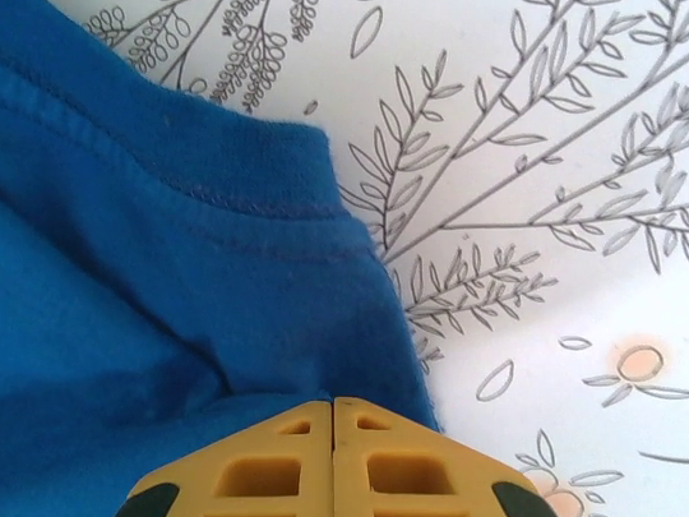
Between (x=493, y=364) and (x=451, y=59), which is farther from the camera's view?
(x=493, y=364)

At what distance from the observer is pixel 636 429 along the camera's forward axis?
0.370 feet

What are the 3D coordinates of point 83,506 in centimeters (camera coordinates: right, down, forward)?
(-6.0, 5.7, 11.4)

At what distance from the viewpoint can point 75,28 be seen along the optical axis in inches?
3.43

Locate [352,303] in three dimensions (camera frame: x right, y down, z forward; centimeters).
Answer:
(0.2, 0.9, 10.0)

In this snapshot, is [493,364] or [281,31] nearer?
[281,31]

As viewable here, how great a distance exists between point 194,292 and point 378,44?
59mm

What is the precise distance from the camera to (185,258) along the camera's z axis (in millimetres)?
98

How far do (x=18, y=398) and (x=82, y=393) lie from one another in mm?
17

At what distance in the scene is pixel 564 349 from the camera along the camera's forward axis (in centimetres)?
10.7

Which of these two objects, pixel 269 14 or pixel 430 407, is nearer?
pixel 269 14

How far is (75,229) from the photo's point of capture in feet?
0.334

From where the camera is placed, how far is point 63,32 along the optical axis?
87mm

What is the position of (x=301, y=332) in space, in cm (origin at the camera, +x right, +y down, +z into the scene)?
(-0.9, 1.5, 10.3)

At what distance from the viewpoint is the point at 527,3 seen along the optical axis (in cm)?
8.4

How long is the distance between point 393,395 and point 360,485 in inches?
1.71

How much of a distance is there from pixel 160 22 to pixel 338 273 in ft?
0.187

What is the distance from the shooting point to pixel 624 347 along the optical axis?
10.6cm

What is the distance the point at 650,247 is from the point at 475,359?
4.1cm

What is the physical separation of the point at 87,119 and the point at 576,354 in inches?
4.26

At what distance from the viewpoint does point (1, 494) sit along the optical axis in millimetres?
120
